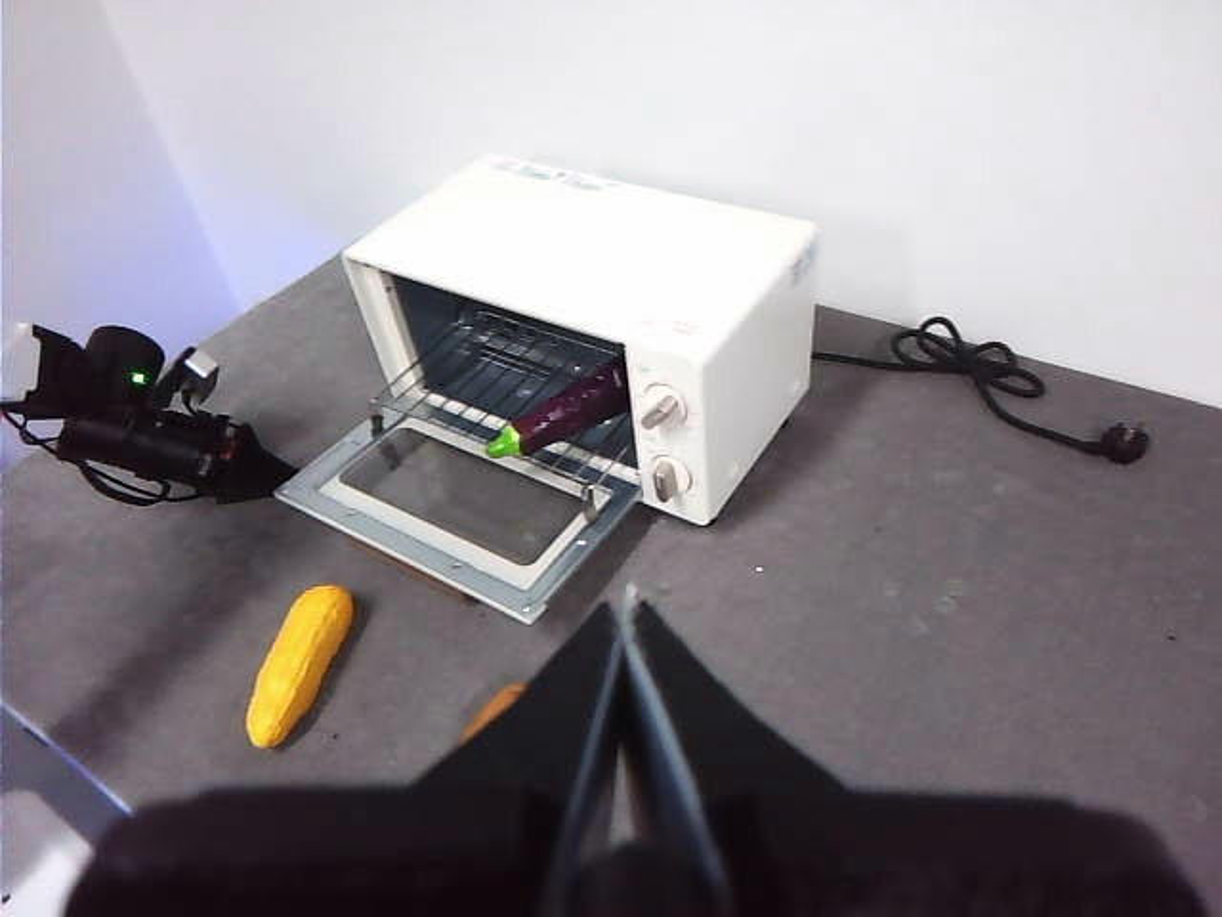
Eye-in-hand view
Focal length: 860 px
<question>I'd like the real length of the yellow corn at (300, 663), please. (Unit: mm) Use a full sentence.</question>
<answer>The estimated length of the yellow corn at (300, 663) is 132 millimeters.</answer>
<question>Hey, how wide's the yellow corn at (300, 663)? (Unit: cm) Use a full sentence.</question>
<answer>For the yellow corn at (300, 663), the width is 4.8 centimeters.</answer>
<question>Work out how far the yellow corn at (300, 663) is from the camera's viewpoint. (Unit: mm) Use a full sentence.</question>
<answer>The camera sees the yellow corn at (300, 663) at a depth of 646 millimeters.</answer>
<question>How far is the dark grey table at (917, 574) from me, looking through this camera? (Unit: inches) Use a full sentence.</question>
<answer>The dark grey table at (917, 574) lies at roughly 27.5 inches from the camera.</answer>
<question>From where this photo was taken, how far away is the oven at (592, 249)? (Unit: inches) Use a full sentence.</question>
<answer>Relative to the camera, the oven at (592, 249) sits at a depth of 27.9 inches.</answer>
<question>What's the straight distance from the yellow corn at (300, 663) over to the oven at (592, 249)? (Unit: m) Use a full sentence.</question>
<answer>The vector from the yellow corn at (300, 663) to the oven at (592, 249) has a length of 0.396 meters.</answer>
